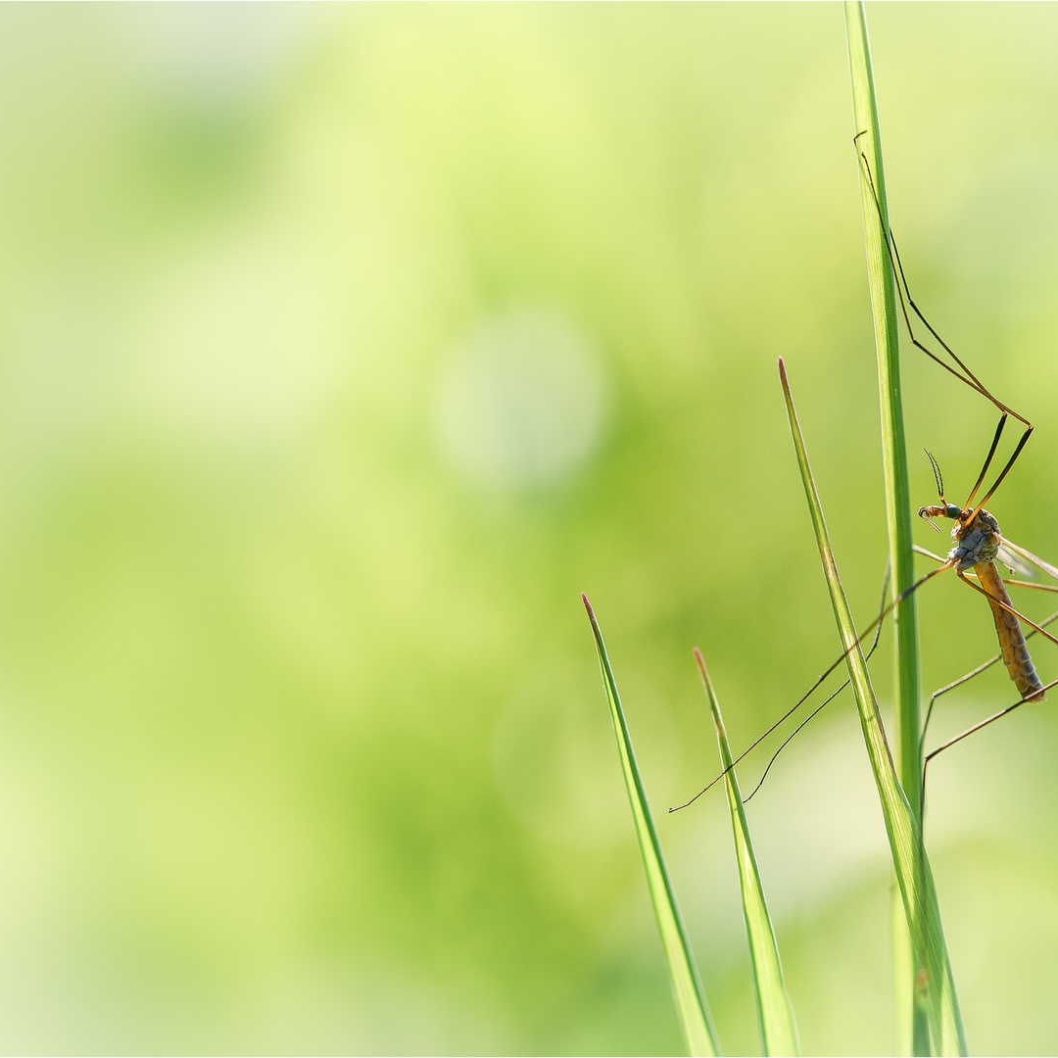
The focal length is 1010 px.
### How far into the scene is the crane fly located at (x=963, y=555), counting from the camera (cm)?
7.6

